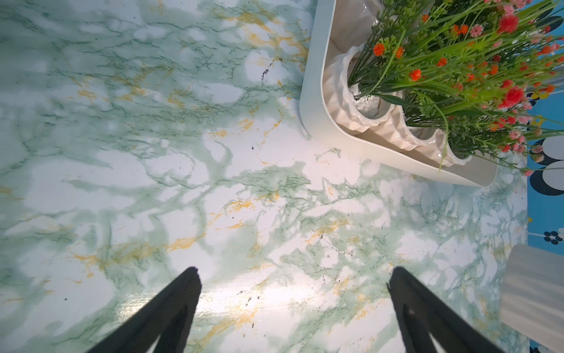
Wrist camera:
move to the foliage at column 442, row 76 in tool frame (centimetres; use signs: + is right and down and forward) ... +12.2, -7.7, +11.0
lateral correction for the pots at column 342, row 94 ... right
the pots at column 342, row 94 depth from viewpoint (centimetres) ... 20.7
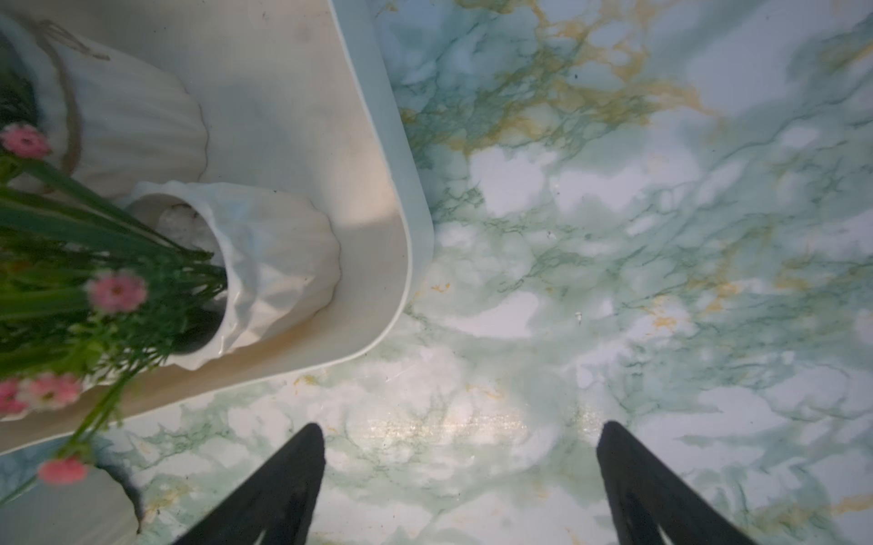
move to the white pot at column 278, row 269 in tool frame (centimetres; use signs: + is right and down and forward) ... -9.3, -1.5, +7.9
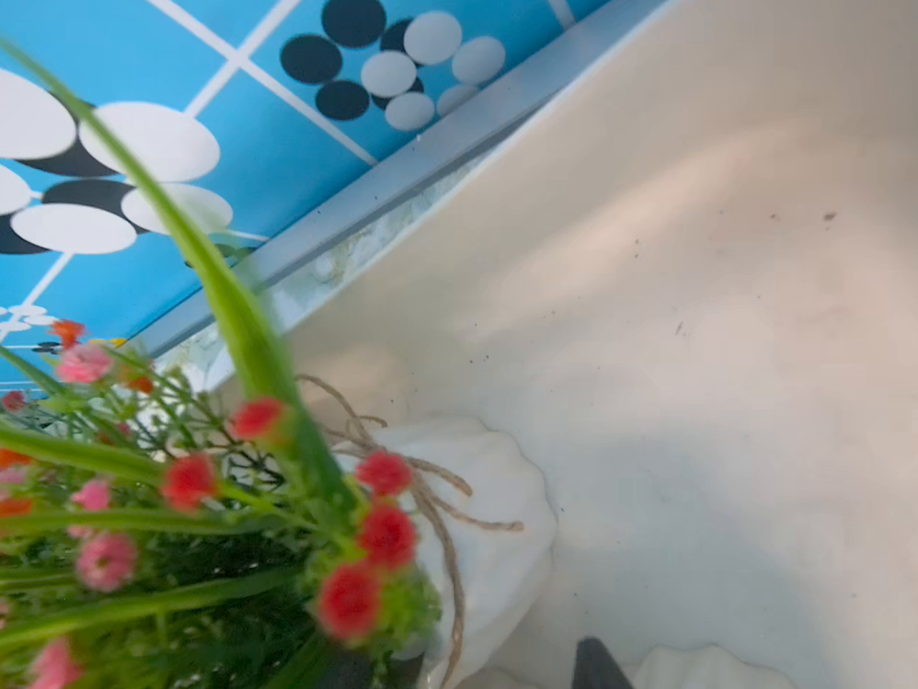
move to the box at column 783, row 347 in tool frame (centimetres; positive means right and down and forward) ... +10.2, -3.2, +8.0
